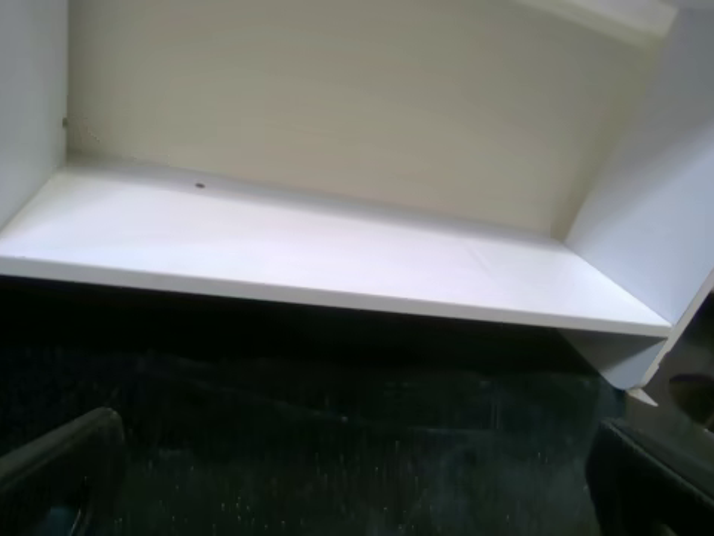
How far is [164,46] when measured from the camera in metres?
0.418

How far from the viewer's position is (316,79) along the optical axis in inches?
18.07

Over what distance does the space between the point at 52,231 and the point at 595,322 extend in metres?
0.408

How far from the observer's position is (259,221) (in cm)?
40.4

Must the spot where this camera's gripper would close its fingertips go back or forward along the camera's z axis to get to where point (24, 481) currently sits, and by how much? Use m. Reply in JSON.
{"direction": "back", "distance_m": 0.030}

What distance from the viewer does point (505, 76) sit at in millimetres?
498

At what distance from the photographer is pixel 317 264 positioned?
355 mm

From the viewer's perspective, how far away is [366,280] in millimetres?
352

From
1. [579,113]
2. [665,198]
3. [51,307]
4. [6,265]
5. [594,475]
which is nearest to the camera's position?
[594,475]

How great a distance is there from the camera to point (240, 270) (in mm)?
318

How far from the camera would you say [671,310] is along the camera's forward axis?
0.447 m

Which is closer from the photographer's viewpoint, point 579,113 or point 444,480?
point 444,480

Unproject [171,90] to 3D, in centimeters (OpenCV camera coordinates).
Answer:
(-16.6, -15.9, 43.6)

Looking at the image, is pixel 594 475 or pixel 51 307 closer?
pixel 594 475

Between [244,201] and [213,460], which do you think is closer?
[213,460]

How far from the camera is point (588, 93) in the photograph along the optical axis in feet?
1.726

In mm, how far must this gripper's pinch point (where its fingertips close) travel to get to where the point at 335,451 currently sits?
239

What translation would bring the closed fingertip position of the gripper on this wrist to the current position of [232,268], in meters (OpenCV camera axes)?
(-0.081, -0.031, 0.218)

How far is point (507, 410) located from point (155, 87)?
0.415 m

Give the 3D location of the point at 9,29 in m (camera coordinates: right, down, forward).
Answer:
(-0.198, -0.136, 0.277)

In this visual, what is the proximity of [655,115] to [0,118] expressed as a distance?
0.559 metres

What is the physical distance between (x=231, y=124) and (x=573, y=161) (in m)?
0.383

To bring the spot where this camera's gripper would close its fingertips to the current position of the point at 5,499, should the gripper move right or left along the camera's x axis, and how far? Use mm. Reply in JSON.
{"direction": "left", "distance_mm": 49}

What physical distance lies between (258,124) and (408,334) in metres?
0.249

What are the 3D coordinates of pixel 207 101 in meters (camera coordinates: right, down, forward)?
(-0.137, -0.152, 0.447)

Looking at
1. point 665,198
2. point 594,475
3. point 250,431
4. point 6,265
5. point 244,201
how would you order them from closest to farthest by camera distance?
point 594,475 < point 6,265 < point 250,431 < point 244,201 < point 665,198

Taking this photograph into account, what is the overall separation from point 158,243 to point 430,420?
9.26 inches
